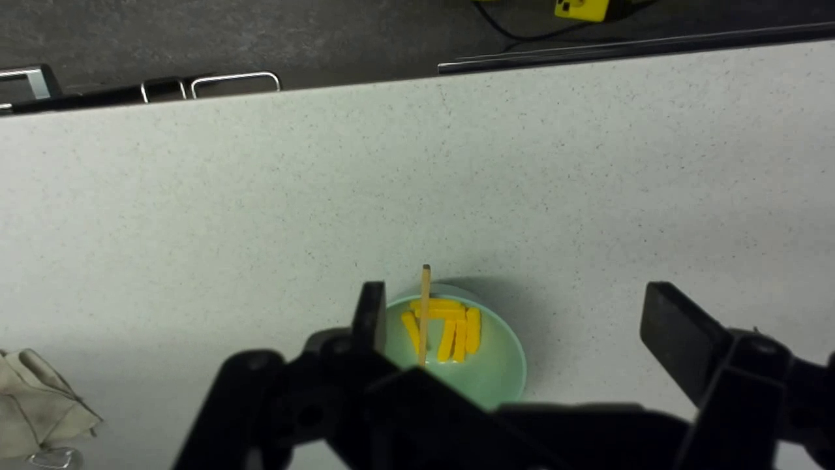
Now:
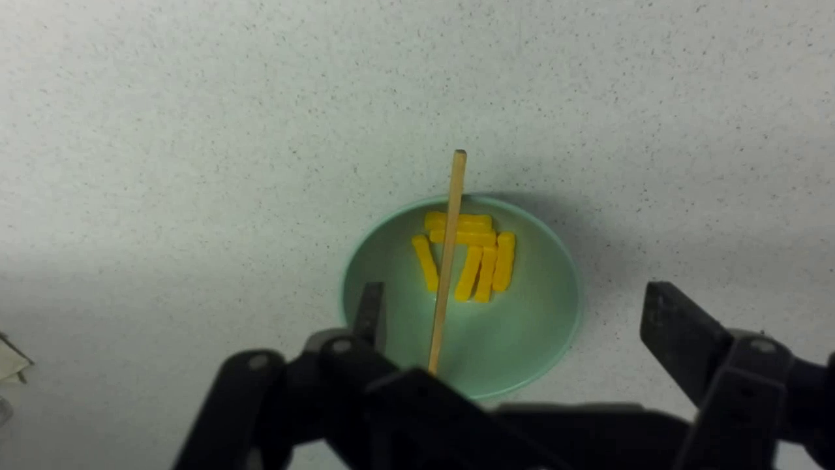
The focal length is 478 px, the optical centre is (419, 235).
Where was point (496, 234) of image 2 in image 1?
[465, 309]
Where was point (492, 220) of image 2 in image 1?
[461, 299]
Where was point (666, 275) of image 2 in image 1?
[602, 333]
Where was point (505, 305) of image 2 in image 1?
[476, 364]
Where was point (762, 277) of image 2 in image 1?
hidden
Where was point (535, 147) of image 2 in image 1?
[490, 243]
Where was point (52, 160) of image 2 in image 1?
[127, 266]
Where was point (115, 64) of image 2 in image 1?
[177, 198]
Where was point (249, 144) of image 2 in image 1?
[275, 249]
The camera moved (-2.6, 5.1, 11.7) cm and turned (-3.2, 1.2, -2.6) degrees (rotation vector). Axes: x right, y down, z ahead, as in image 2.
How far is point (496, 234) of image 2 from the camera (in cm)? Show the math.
Match in image 1: (465, 309)
Lens distortion: small
Corrected for the turn = (465, 309) rotated by (3.2, -1.2, 2.6) degrees = (452, 284)
Shift in y = 284 - 234 = 50 px
Pixels from centre = 284 - 235 = 49 px
Depth = (focal length × move down - pixels from centre × move ahead) / shift = (478 × 5.1 - 49 × 11.7) / 50 = (2437.8 - 573.3) / 50 = 1864.5 / 50 = 37.3 cm
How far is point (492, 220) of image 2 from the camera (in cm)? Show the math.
Match in image 1: (461, 299)
Lens distortion: small
Corrected for the turn = (461, 299) rotated by (3.2, -1.2, 2.6) degrees = (448, 274)
Shift in y = 274 - 220 = 54 px
Pixels from centre = 274 - 235 = 39 px
Depth = (focal length × move down - pixels from centre × move ahead) / shift = (478 × 5.1 - 39 × 11.7) / 54 = (2437.8 - 456.3) / 54 = 1981.5 / 54 = 36.7 cm
